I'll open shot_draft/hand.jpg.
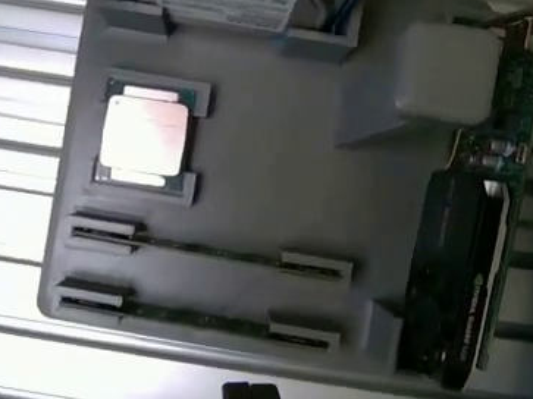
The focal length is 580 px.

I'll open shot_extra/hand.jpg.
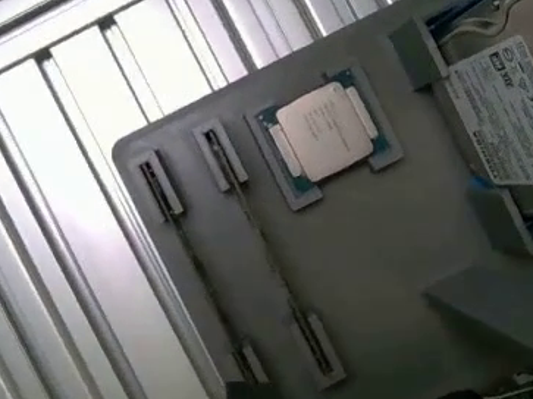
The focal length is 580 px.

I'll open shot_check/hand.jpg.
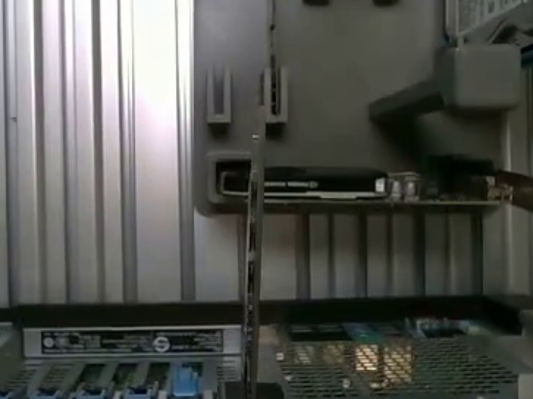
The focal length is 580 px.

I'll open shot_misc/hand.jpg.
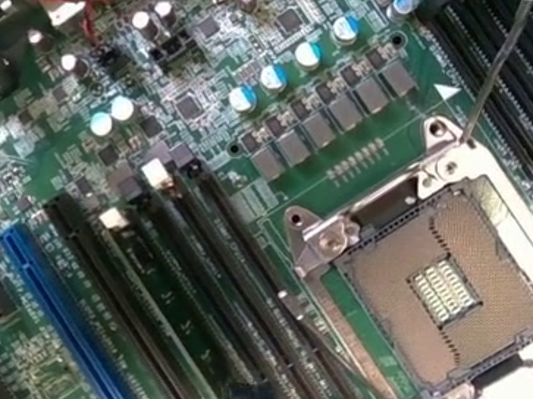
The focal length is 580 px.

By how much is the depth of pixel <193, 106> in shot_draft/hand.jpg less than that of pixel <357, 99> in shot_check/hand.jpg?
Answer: 97 mm.
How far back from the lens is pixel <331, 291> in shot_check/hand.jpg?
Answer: Approx. 404 mm.
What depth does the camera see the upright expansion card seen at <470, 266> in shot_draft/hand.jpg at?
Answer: Approx. 246 mm.
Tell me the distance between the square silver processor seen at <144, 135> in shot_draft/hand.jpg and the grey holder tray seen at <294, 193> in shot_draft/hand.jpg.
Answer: Approx. 85 mm.
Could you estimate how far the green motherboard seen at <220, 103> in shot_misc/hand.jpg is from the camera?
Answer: Approx. 203 mm.
